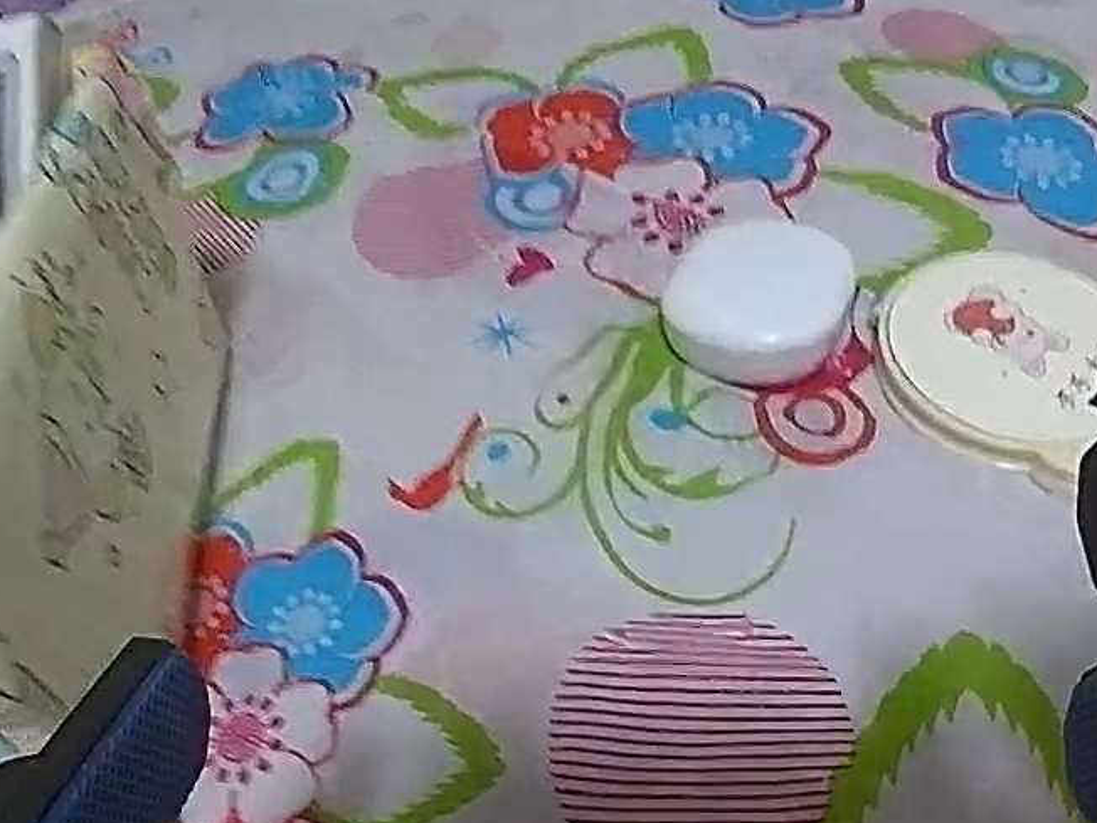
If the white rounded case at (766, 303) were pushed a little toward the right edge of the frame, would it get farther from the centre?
Yes
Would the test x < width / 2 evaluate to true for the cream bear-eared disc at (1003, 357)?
No
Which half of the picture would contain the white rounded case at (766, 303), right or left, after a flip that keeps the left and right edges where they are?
Right
